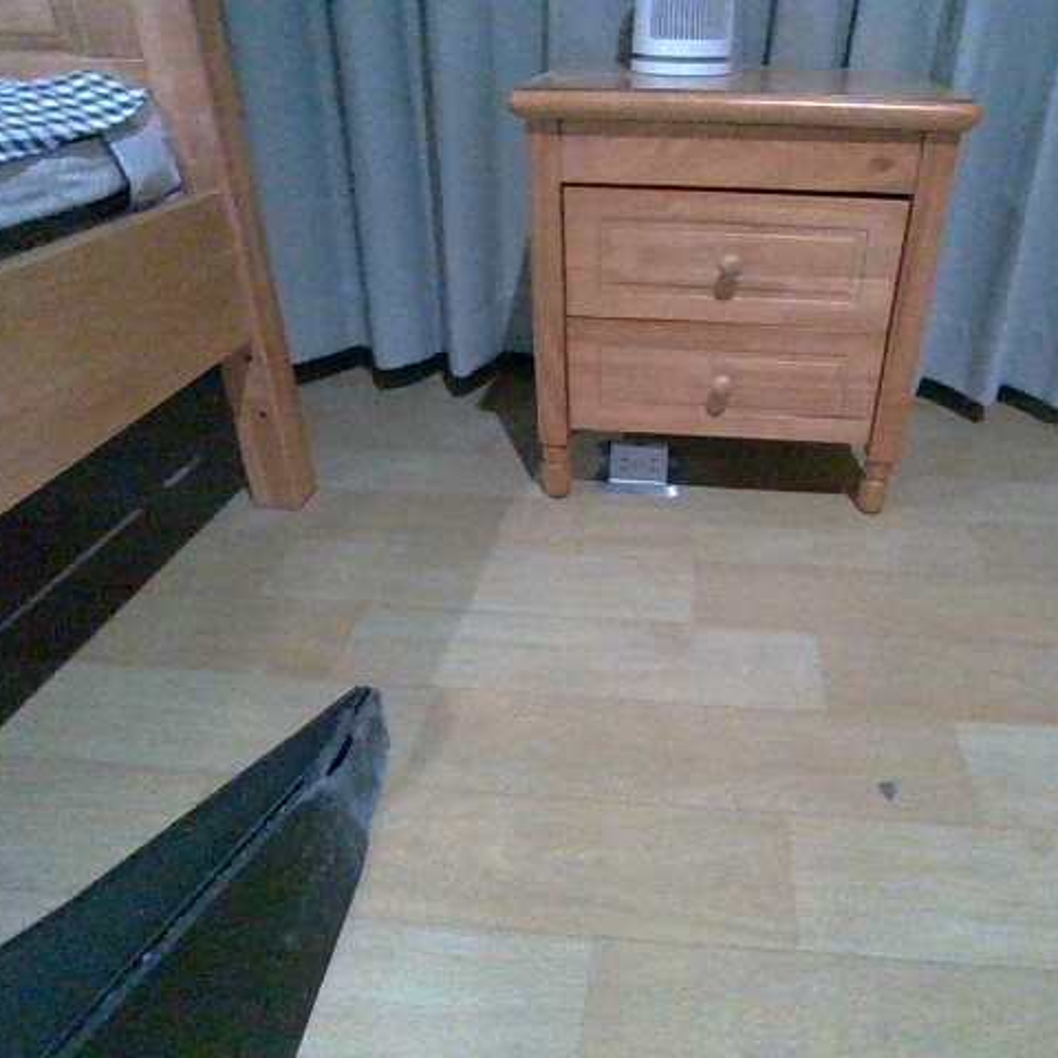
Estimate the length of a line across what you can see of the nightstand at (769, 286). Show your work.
Physical size ≈ 44.4 cm
Endpoints: (531, 273), (929, 295)
Apparent size = √((929 - 531)² + (295 - 273)²) = 399 px
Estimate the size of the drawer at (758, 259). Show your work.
Physical size ≈ 36.4 cm
Endpoints: (566, 248), (896, 267)
Apparent size = √((896 - 566)² + (267 - 248)²) = 331 px
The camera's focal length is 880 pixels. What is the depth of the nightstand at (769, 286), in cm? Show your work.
Depth = focal length · physical size / apparent size = 880 · 44.4 / 399 = 97.9 cm
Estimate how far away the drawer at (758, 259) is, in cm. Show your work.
Depth = focal length · physical size / apparent size = 880 · 36.4 / 331 = 96.8 cm
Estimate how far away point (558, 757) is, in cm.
78.8
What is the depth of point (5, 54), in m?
0.803
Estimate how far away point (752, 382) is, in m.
1.051
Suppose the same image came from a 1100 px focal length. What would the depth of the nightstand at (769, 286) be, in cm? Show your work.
Depth = focal length · physical size / apparent size = 1100 · 44.4 / 399 = 122.4 cm
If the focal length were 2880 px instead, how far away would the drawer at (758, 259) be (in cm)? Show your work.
Depth = focal length · physical size / apparent size = 2880 · 36.4 / 331 = 316.7 cm
